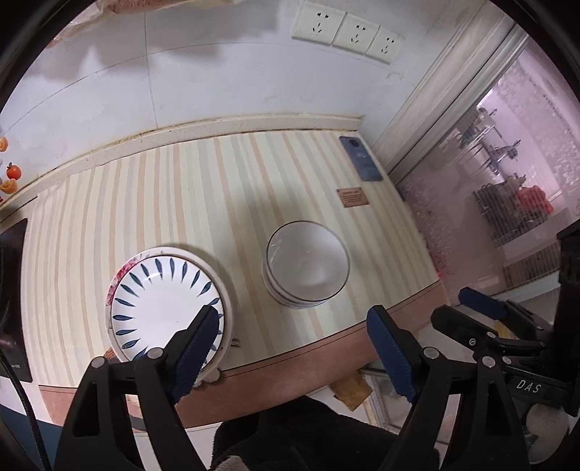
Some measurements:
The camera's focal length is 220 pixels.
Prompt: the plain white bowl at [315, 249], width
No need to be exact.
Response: About 0.11 m

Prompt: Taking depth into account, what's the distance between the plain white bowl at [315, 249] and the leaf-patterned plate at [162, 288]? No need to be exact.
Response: About 0.24 m

